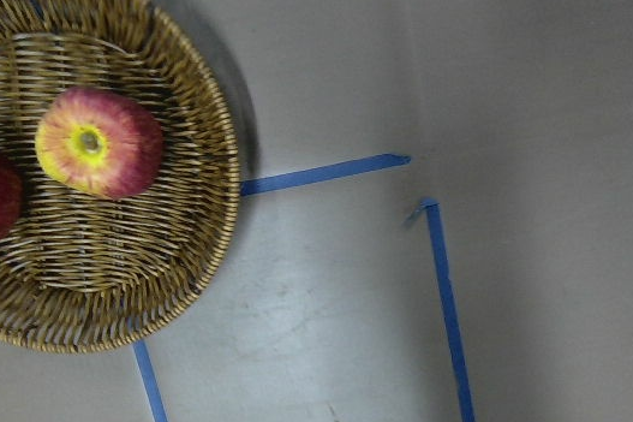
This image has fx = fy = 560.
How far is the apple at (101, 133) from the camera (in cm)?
34.0
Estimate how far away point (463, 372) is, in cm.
44.0
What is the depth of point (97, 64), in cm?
38.4
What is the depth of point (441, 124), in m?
0.393
